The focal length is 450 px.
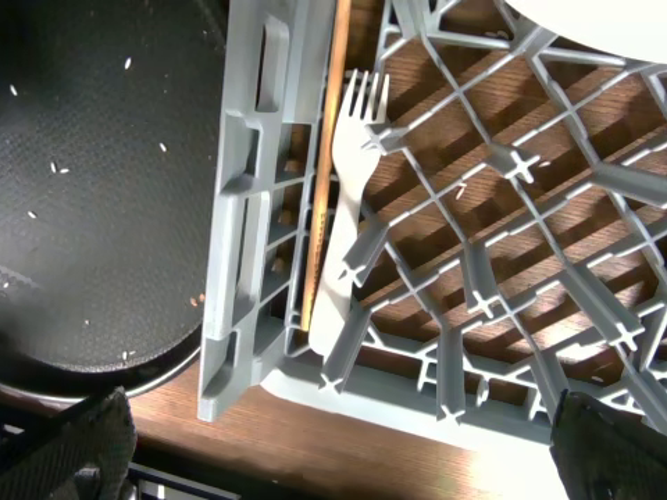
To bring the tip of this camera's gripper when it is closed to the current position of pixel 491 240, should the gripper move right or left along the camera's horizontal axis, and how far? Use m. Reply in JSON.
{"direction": "right", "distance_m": 0.085}

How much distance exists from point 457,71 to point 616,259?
0.441 feet

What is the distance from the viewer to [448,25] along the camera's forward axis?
0.751 ft

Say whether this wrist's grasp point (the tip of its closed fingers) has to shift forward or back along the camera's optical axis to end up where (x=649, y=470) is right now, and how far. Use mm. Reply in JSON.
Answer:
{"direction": "back", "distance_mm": 28}

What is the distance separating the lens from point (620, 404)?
0.817ft

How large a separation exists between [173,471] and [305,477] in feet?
0.36

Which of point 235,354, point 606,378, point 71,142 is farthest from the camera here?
point 71,142

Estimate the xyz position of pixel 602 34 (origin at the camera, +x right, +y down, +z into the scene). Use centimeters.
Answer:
(8.0, -6.4, 13.1)

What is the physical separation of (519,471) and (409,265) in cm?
16.1

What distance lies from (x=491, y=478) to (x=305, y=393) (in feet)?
0.47

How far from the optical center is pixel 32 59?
0.964 feet

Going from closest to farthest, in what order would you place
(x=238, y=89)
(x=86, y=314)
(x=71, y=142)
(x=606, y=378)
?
(x=238, y=89), (x=606, y=378), (x=71, y=142), (x=86, y=314)

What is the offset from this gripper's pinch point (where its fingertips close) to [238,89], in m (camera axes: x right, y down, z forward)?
(-0.037, -0.094, 0.073)

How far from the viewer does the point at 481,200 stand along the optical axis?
253mm

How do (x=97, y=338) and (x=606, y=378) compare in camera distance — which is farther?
(x=97, y=338)

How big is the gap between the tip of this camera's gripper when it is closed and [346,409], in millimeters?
187

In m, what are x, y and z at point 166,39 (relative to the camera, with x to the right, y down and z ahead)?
(-0.100, -0.126, 0.269)

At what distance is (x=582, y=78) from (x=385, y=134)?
106mm

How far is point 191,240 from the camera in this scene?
0.30 m

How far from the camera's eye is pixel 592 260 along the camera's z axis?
0.24m

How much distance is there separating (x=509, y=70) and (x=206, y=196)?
0.19 meters

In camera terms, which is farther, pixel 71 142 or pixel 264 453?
pixel 264 453

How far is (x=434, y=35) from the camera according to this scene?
223 millimetres

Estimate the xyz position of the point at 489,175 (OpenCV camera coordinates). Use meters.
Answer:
(0.087, -0.041, 0.248)

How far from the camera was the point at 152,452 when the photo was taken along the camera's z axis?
1.210 feet

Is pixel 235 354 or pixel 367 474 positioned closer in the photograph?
pixel 235 354

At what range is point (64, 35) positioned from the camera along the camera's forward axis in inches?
11.19
